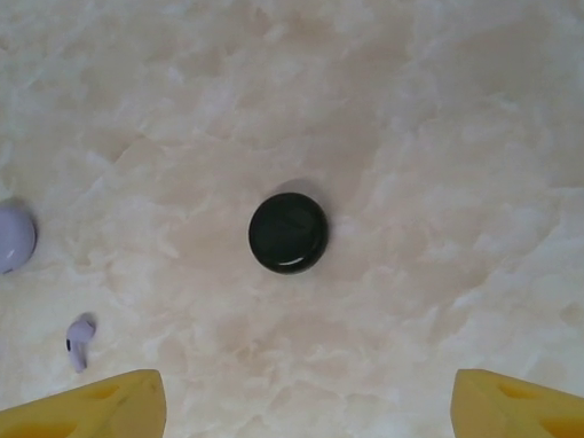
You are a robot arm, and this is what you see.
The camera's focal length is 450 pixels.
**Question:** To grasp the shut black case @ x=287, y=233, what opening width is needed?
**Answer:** 1.9 inches.

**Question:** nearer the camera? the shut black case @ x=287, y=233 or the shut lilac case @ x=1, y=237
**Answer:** The shut black case.

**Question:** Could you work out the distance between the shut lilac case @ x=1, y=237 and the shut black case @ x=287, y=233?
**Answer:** 8.3 inches.

